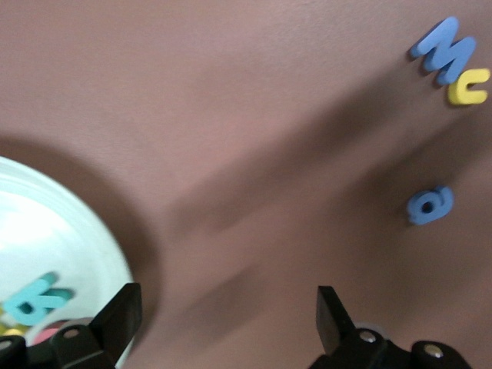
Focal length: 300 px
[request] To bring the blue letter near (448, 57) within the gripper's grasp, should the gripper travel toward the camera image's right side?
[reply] Yes.
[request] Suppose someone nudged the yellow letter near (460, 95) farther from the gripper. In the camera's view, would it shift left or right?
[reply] Right.
